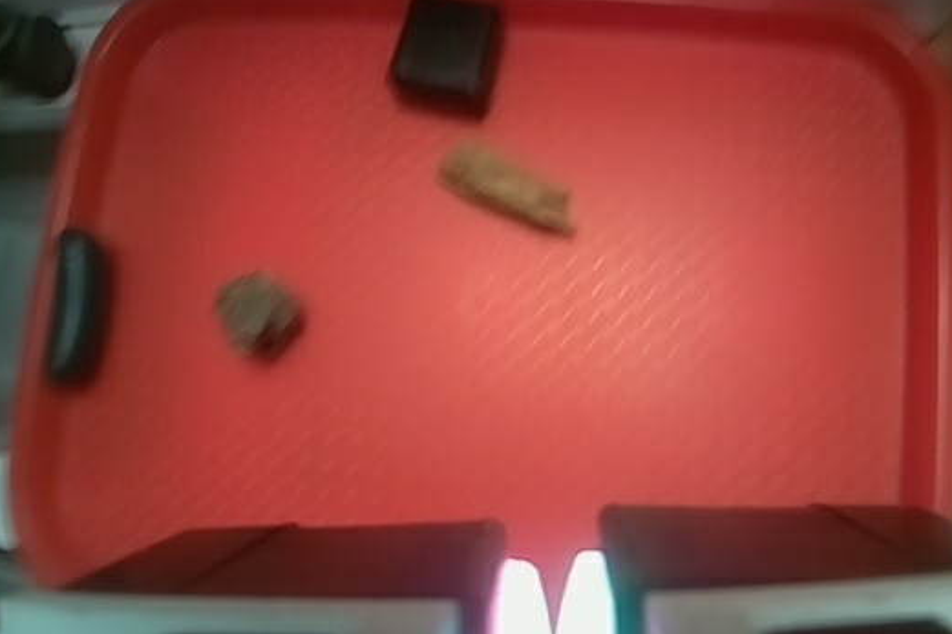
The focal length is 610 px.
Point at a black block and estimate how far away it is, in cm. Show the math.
Position in the image: (448, 53)
Edges: (399, 41), (497, 63)
Size in the image = √((497 − 399)² + (63 − 41)²) = 100 px
Actual size ≈ 4.5 cm
Depth = focal length × actual size ÷ size in the image = 610 × 4.5 ÷ 100 = 27.4 cm
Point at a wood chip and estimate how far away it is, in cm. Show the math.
Position in the image: (505, 192)
Edges: (444, 157), (571, 221)
Size in the image = √((571 − 444)² + (221 − 157)²) = 142 px
Actual size ≈ 6.6 cm
Depth = focal length × actual size ÷ size in the image = 610 × 6.6 ÷ 142 = 28.4 cm
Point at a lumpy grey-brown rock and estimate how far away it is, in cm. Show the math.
Position in the image: (258, 311)
Edges: (227, 284), (287, 345)
Size in the image = √((287 − 227)² + (345 − 284)²) = 86 px
Actual size ≈ 3.7 cm
Depth = focal length × actual size ÷ size in the image = 610 × 3.7 ÷ 86 = 26.2 cm
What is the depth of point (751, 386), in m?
0.259
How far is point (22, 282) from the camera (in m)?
0.296
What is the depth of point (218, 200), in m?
0.281
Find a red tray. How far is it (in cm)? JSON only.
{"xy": [746, 349], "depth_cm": 26.1}
